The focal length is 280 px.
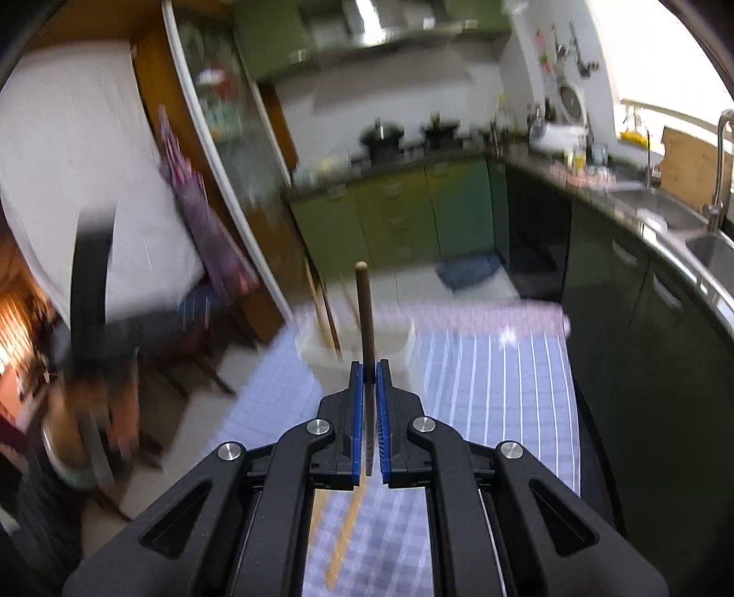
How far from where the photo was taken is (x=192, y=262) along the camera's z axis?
1207 mm

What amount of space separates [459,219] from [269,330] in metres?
1.396

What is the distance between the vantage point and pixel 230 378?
165.6 centimetres

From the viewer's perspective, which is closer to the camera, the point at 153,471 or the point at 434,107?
the point at 153,471

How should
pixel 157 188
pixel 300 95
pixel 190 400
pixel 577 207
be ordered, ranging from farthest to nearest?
pixel 300 95, pixel 190 400, pixel 157 188, pixel 577 207

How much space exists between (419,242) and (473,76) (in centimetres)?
142.7

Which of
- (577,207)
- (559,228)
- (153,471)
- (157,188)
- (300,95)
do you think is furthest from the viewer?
(300,95)

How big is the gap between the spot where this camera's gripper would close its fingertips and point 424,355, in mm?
373

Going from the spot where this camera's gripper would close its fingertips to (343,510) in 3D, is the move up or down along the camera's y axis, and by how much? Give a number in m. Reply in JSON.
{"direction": "down", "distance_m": 0.238}

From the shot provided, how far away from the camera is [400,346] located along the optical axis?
34.5cm

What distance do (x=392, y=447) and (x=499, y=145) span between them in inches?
75.64

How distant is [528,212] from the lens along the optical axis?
1.121 meters

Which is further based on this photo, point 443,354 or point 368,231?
point 368,231

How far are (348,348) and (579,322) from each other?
972 millimetres

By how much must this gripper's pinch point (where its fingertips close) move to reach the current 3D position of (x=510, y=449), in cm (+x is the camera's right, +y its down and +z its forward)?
(4.1, 0.6, -6.3)

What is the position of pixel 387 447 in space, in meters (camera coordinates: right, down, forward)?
(0.007, 0.042, 0.075)

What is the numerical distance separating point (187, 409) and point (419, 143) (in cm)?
245.7

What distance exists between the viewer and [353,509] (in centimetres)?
30.0

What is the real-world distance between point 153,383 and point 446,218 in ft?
8.425

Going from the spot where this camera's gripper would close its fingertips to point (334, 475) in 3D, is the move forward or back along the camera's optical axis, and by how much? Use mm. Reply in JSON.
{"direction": "back", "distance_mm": 62}

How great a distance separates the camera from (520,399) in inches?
14.09

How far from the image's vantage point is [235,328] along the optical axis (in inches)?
67.33

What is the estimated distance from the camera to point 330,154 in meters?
1.898

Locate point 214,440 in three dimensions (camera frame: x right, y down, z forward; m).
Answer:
(-0.289, 0.263, 0.439)

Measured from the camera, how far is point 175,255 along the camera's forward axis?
42.88 inches

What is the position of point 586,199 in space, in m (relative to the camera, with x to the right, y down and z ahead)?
(0.681, -0.319, 0.628)

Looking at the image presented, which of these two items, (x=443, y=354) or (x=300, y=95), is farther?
(x=300, y=95)
